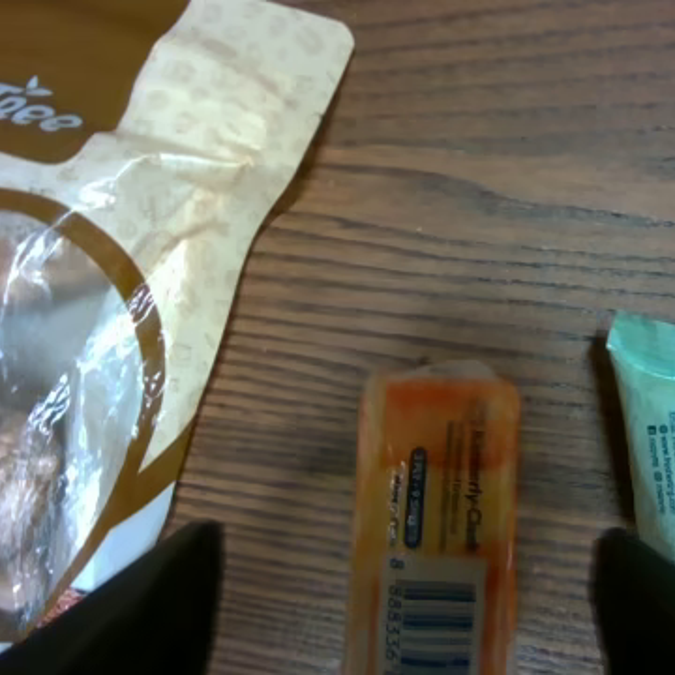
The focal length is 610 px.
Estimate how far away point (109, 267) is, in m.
0.136
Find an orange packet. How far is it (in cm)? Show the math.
Pixel: (430, 621)
Endpoints: (356, 517), (515, 520)
Size in the image = sqrt((515 - 356)^2 + (520 - 517)^2) = 159 px
Physical size: about 2.4 cm
Distance from the camera = focal length * physical size / size in the image = 610 * 2.4 / 159 = 9.2 cm
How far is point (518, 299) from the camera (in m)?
0.145
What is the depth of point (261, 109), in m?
0.144
